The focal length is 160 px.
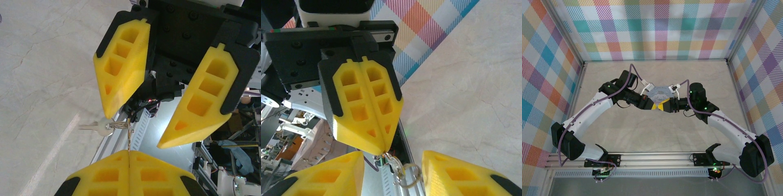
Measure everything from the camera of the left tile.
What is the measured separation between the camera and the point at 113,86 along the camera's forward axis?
98mm

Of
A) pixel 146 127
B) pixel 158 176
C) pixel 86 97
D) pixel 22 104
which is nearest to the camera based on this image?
pixel 158 176

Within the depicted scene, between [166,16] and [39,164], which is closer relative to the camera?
[166,16]

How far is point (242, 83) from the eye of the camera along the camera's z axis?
3.32 inches

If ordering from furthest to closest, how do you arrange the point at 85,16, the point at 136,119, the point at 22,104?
the point at 136,119 > the point at 85,16 > the point at 22,104

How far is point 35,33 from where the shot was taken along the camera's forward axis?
0.312 metres

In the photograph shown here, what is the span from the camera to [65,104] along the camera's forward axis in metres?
0.335

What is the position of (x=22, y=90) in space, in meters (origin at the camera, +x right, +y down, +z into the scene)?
(-0.188, -0.014, 0.281)

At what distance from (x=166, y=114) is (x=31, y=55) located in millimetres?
494

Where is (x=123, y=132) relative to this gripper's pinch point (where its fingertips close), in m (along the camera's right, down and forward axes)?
(-0.014, 0.058, 0.349)

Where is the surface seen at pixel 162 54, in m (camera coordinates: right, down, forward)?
(0.031, -0.039, 0.142)

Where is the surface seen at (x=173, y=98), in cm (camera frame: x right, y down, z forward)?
(12.0, -0.1, 42.5)

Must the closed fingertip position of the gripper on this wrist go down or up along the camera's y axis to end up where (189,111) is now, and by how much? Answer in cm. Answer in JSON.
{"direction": "up", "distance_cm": 2.8}

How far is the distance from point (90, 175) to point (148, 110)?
0.489 metres

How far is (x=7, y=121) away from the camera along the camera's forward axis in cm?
25.8

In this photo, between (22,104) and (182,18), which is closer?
(182,18)

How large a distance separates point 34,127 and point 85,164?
134 millimetres

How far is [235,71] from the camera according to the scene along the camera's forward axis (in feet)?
0.284

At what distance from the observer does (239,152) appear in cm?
178.4

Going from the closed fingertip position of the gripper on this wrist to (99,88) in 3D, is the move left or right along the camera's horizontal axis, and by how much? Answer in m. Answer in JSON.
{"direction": "left", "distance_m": 0.019}

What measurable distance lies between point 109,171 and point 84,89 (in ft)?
1.063

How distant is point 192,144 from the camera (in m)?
0.755

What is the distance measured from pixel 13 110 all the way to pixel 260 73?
0.481 meters

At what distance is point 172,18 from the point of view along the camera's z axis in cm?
11.4

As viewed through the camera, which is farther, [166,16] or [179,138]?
[166,16]

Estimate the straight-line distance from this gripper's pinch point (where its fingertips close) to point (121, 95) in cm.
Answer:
4.0

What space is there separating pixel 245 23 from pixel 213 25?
0.017 m
